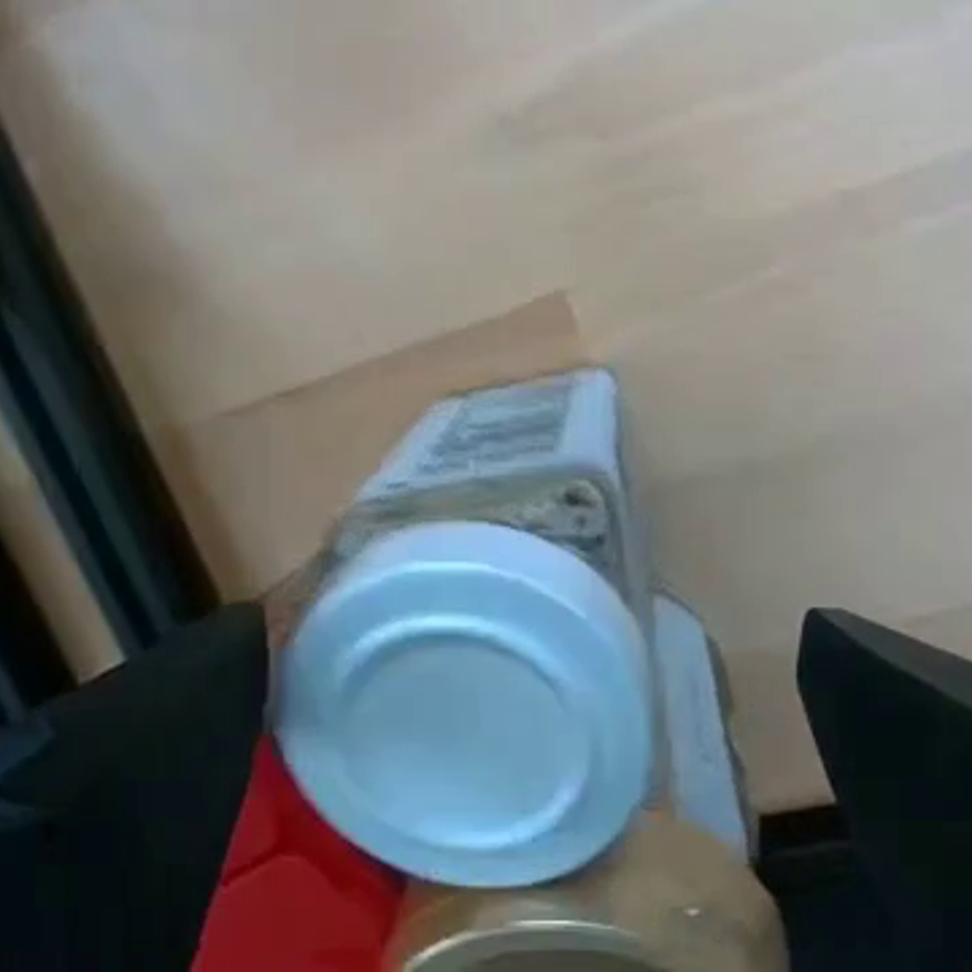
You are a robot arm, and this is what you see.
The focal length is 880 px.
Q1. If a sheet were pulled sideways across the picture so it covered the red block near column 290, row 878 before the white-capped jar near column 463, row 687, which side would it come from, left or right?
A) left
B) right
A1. A

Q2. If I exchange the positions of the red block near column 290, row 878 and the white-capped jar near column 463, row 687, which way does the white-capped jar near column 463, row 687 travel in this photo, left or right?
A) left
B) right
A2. A

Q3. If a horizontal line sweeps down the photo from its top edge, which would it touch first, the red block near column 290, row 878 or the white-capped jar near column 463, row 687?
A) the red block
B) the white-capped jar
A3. B

